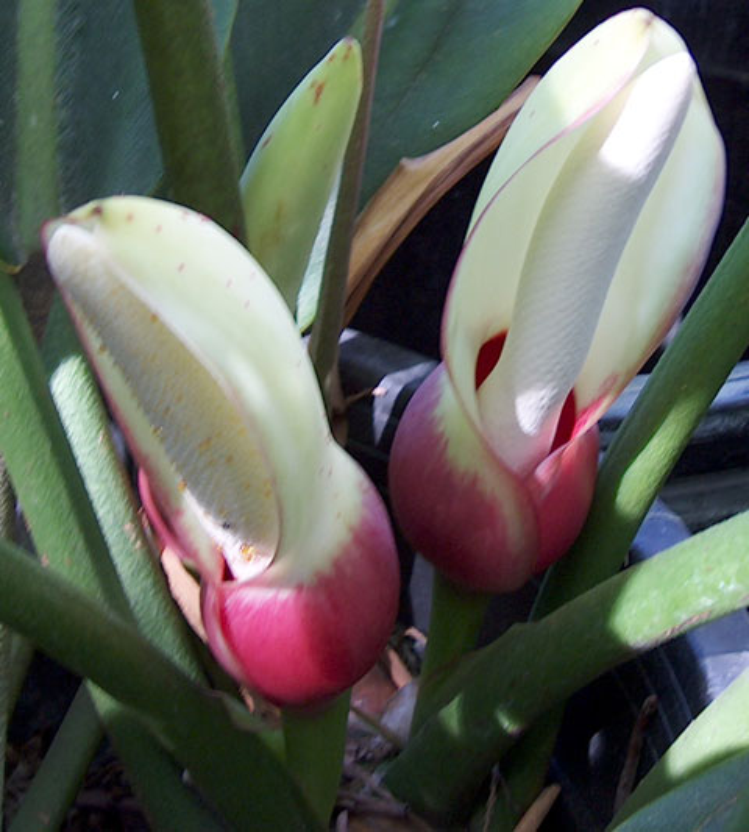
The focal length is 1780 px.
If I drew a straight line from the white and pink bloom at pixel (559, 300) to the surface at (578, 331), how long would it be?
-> 0.4 in.
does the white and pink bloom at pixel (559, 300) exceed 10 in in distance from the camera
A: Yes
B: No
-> A
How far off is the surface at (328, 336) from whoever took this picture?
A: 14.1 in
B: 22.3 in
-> B
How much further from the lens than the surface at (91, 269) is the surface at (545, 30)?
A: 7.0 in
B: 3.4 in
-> A
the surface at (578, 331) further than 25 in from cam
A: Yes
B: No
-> B
